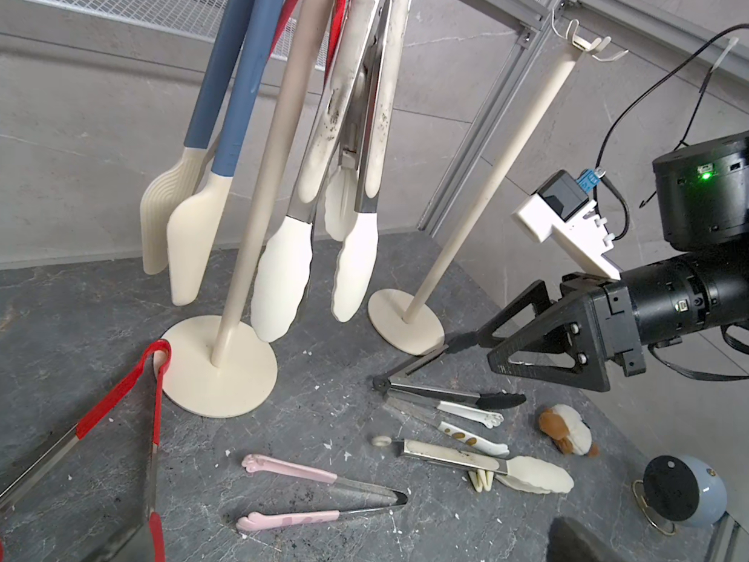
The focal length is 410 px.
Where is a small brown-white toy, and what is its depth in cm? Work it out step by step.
Position in the image: (561, 421)
Opposite edges: (547, 408), (593, 456)
Size in pixels = sqrt((593 - 547)**2 + (456 - 408)**2) = 66 px
Physical size ~ 9.8 cm
Distance from the camera = focal length * physical size / size in pixels = 410 * 9.8 / 66 = 60.9 cm
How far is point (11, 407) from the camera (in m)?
0.366
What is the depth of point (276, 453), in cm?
43.4
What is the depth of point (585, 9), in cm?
66.6
